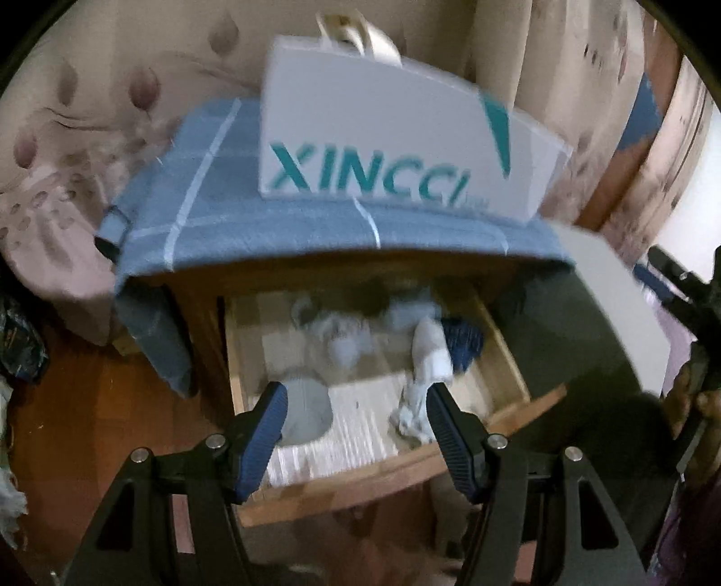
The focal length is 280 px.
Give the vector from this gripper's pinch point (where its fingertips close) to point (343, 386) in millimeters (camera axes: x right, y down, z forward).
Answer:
(-15, 62, 217)

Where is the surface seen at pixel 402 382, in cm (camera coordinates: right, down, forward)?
(6.4, 9.7, 36.9)

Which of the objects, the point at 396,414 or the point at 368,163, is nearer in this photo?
the point at 368,163

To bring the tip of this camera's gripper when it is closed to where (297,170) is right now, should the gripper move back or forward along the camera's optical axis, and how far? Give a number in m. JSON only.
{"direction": "forward", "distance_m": 0.041}

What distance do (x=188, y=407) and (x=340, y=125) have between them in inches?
22.93

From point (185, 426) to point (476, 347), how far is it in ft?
1.885

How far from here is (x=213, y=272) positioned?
15.2 centimetres

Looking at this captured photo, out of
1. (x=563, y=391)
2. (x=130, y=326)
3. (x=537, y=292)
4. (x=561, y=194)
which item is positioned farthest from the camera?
(x=561, y=194)

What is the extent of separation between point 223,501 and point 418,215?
21.2 centimetres

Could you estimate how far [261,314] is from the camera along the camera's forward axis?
1.223 ft

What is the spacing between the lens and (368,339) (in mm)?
366

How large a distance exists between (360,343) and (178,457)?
0.299m

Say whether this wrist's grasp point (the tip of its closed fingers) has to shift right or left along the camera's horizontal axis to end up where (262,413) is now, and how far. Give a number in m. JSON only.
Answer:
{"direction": "left", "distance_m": 0.032}

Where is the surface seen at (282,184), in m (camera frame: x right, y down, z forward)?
(-0.052, -0.091, 0.178)

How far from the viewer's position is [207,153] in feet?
0.688

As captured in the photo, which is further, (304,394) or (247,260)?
(304,394)

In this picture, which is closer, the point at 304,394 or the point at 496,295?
the point at 304,394

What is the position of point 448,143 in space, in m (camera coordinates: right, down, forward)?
(0.069, -0.126, 0.171)

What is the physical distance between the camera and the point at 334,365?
361 millimetres

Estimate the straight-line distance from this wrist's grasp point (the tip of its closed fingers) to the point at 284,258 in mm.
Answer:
82

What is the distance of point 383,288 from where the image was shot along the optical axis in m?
0.427

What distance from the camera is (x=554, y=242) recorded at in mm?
268

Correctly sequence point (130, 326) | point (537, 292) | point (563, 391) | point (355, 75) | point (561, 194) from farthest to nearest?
point (561, 194) → point (537, 292) → point (563, 391) → point (130, 326) → point (355, 75)

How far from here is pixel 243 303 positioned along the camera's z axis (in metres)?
0.372

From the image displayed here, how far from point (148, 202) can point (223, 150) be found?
101 mm

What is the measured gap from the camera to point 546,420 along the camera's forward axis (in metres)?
0.304

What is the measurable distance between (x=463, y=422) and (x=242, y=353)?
311 mm
